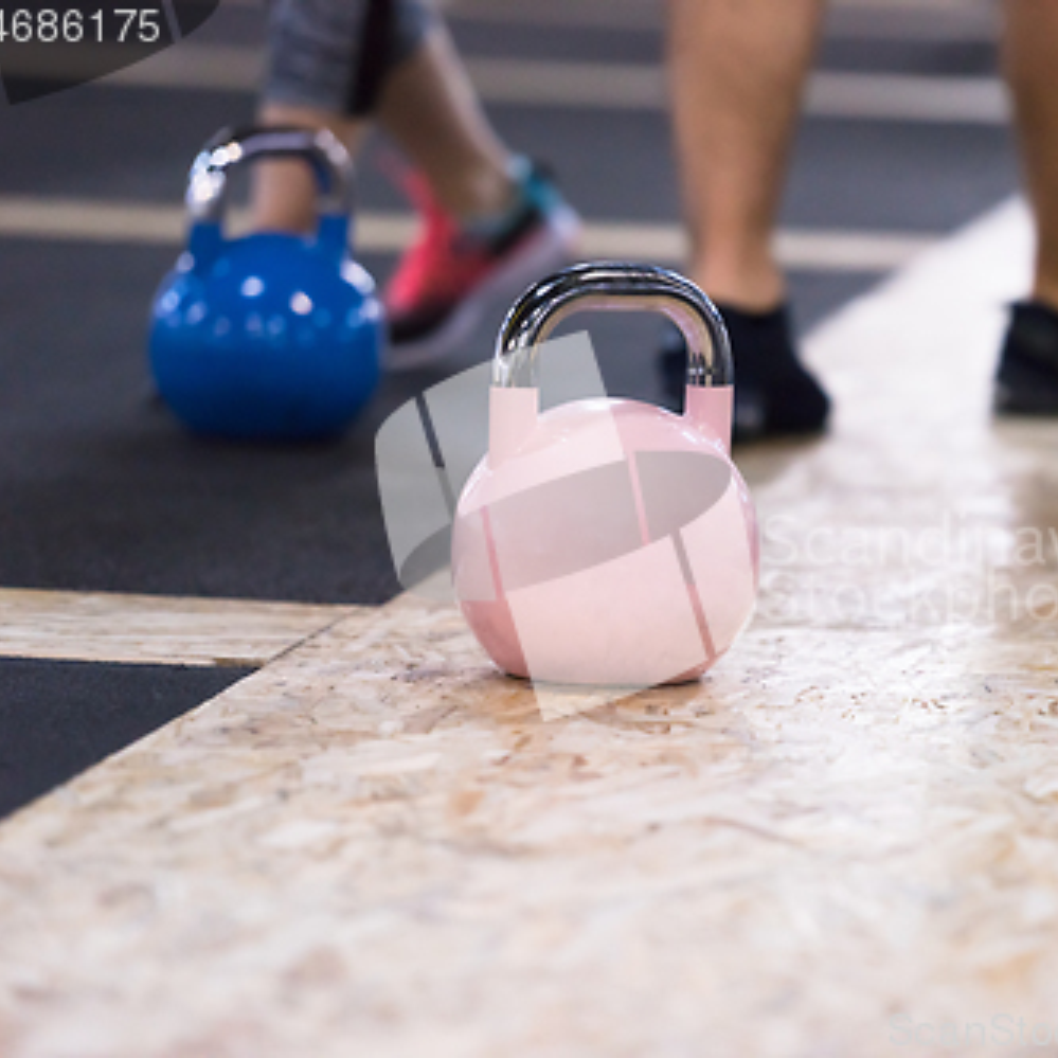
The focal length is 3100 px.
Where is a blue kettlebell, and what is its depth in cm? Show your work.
Location: (268, 306)
Endpoints: (262, 436), (274, 128)
Span in the image = √((274 - 262)² + (436 - 128)²) = 308 px
Actual span ≈ 27.1 cm
Depth = focal length × actual span / span in the image = 3100 × 27.1 / 308 = 272.8 cm
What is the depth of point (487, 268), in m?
3.274
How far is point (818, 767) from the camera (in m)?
2.048
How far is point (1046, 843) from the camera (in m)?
1.957
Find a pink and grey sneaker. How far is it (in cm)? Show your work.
Location: (471, 268)
Endpoints: (386, 357), (560, 195)
Span in the image = √((560 - 386)² + (357 - 195)²) = 238 px
Actual span ≈ 25.0 cm
Depth = focal length × actual span / span in the image = 3100 × 25.0 / 238 = 325.6 cm
